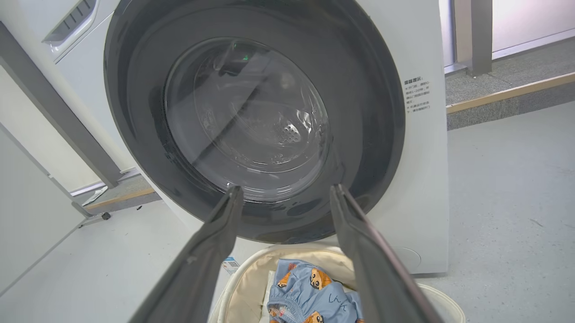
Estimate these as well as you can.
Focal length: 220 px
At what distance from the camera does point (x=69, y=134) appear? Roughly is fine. 158 cm.
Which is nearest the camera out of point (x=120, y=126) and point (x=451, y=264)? Point (x=120, y=126).
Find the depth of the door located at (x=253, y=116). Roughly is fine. 40 cm.
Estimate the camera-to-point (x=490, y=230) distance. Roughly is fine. 55 cm.
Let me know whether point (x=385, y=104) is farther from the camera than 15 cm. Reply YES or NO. YES.
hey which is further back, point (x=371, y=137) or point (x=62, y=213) Point (x=62, y=213).
